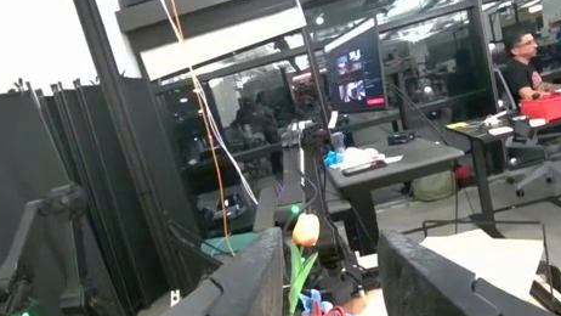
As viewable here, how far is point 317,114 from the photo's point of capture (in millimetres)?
3689

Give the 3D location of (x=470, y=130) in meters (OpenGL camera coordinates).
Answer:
(1.187, 0.171, -2.395)

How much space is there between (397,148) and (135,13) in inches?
113.26

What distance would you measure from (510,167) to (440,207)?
77.9 cm

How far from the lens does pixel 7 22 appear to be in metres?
2.69

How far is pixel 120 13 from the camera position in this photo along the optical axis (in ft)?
11.62

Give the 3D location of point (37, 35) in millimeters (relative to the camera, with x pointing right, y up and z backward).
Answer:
(-1704, 854, -2849)

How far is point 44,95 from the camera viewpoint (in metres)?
2.70

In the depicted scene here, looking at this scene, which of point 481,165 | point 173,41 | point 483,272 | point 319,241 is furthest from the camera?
point 173,41

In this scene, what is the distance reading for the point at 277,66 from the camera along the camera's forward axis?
143.66 inches

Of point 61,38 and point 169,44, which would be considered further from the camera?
point 169,44

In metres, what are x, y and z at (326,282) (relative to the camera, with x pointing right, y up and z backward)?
(0.088, -0.238, -0.736)

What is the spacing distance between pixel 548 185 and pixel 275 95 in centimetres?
244.4

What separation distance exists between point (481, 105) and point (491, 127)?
4.769ft

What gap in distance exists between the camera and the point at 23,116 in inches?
98.77

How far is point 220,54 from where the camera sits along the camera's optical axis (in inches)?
142.03

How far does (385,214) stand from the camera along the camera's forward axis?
3449mm

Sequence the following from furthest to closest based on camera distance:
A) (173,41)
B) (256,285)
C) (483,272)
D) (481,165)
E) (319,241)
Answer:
(173,41) → (481,165) → (319,241) → (483,272) → (256,285)

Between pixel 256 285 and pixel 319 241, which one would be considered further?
pixel 319 241

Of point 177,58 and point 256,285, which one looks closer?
point 256,285

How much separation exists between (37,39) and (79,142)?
78.3cm

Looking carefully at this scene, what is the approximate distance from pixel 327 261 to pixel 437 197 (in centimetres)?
292.0

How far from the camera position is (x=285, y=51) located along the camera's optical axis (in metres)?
3.63
